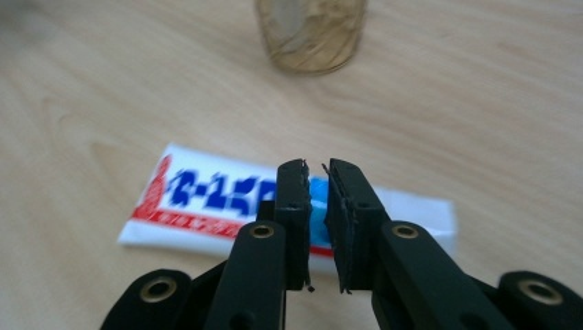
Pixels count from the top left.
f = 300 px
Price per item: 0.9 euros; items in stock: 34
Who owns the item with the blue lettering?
I can't tell who owns it from the photo.
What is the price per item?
The price per item is 0.9 euros.
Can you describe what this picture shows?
A black two-fingered gripper is held over a white package with blue lettering and a red stripe on a light wooden table, with a brownish object partly visible at the top.
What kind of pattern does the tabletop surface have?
Light wood grain
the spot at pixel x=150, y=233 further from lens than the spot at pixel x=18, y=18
No
